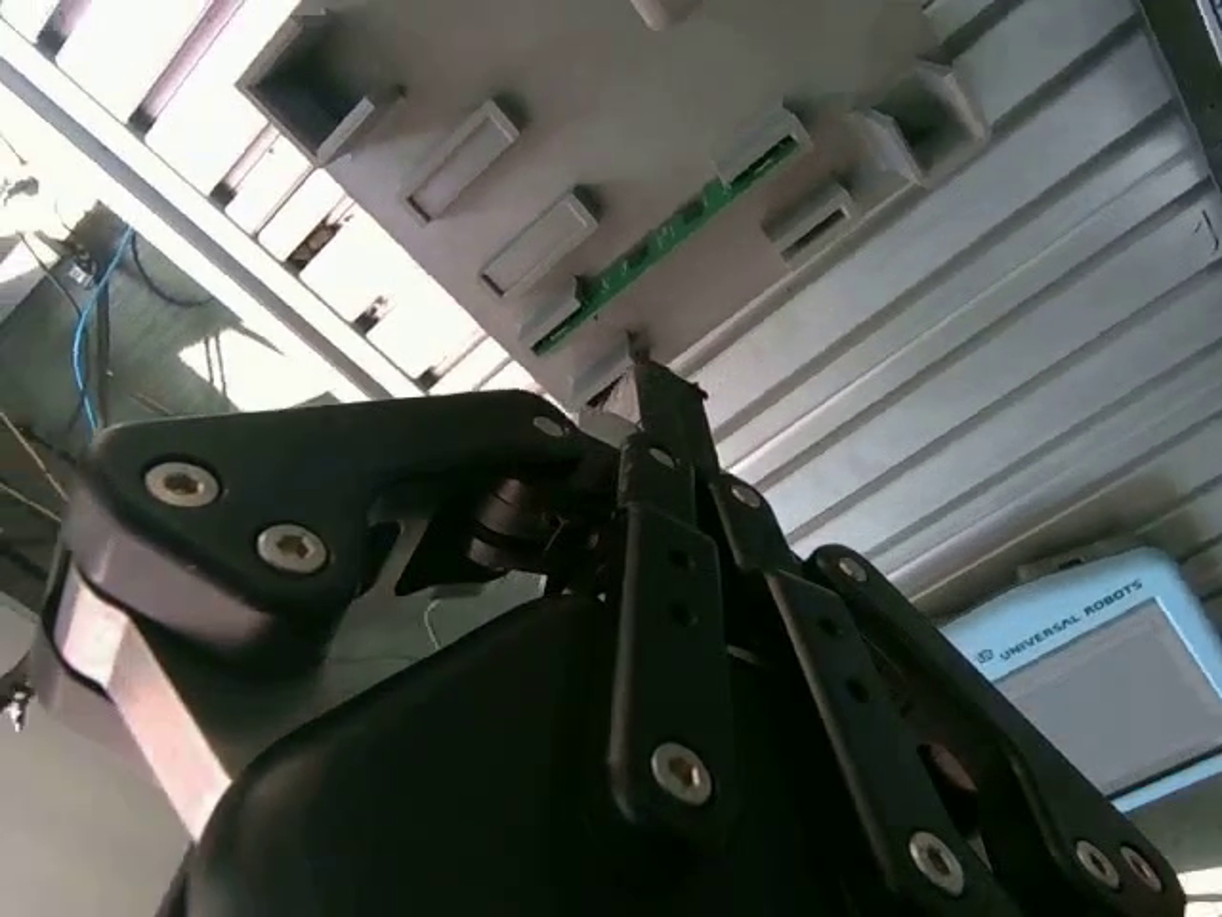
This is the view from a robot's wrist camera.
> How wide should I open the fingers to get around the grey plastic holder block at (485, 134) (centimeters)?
1.9 centimeters
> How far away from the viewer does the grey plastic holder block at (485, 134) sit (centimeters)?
29.7 centimeters
